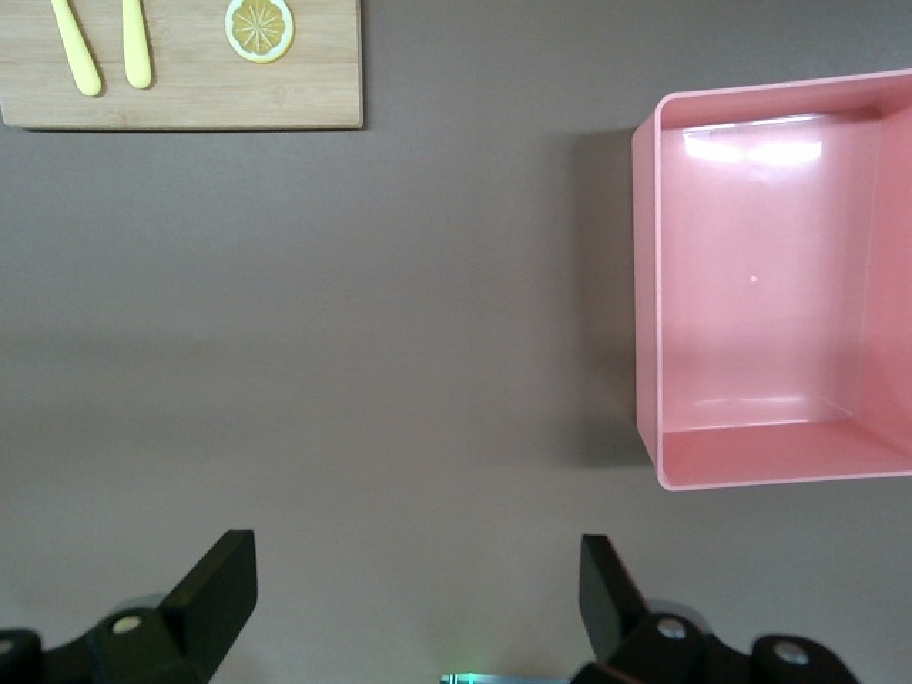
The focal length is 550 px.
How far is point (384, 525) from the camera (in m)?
0.59
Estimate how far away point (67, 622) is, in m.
0.63
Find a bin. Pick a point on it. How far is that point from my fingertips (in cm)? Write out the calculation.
Where the fingertips would meet: pixel (423, 544), depth ≈ 16.4 cm
Bin: pixel (647, 285), depth ≈ 47.4 cm
Forward = object depth - fingertip depth = 47.4 - 16.4 = 31.0 cm
Right of the fingertips ≈ 17.3 cm
Down from the fingertips ≈ -11.0 cm
Total distance = √(forward² + right² + down²) = √(31.0² + 17.3² + (-11.0)²) = 37.2 cm
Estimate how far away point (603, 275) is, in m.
0.53
